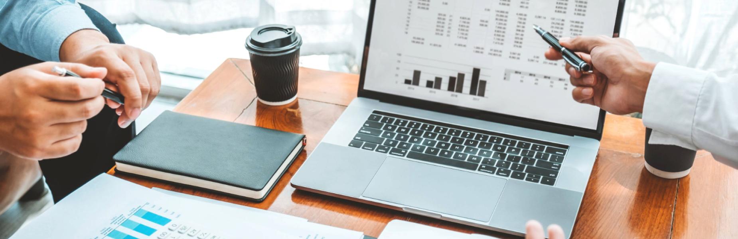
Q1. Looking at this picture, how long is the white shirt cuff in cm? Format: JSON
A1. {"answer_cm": 9.2}

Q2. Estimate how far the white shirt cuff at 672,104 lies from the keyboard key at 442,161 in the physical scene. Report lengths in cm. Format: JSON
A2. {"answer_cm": 28.2}

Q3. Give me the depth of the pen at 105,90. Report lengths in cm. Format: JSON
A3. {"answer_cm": 100.2}

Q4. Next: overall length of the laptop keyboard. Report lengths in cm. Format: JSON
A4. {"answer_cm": 26.4}

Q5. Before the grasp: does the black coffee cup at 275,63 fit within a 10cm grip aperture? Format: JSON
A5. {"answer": true}

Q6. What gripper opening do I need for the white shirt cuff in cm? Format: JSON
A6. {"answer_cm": 6.0}

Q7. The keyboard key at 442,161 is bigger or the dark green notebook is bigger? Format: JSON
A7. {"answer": "dark green notebook"}

